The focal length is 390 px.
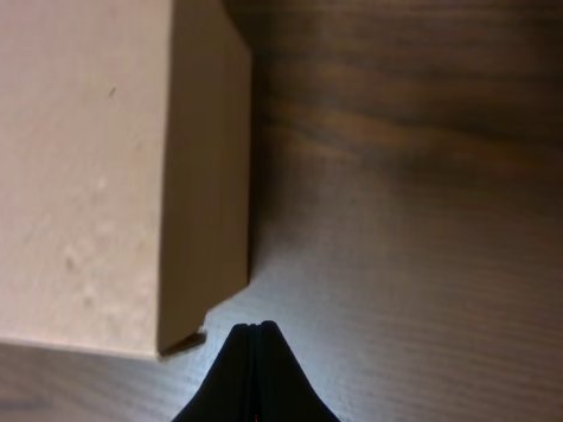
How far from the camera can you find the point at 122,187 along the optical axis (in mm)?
117

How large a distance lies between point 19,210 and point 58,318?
0.04m

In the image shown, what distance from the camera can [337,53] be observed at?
0.21 metres

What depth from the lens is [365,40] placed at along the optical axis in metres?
0.21

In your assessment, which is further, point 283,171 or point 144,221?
point 283,171

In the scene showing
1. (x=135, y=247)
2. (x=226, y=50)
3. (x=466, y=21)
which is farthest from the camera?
(x=466, y=21)

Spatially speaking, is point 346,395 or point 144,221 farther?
point 346,395

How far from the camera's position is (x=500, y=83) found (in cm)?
19.7

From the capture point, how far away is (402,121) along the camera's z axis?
0.671 feet

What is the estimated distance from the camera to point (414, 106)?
204 mm

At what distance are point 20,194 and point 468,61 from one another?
210mm

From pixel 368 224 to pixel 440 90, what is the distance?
3.06 inches

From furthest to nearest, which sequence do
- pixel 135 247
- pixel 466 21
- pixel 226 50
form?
pixel 466 21, pixel 226 50, pixel 135 247

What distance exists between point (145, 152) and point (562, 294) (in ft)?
0.65

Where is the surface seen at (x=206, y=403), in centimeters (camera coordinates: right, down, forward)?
(-1.2, 3.0, 5.9)

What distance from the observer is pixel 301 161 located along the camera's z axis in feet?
0.70

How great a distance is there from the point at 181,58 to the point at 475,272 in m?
0.17

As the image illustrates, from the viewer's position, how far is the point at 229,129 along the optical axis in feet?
0.59

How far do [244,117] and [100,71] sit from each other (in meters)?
0.09

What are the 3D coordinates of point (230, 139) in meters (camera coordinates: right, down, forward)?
(-0.025, -0.034, 0.183)

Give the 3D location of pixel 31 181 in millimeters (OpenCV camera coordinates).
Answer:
(-84, -10, 123)

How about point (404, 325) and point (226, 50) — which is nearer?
point (226, 50)

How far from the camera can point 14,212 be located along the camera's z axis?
0.12 meters
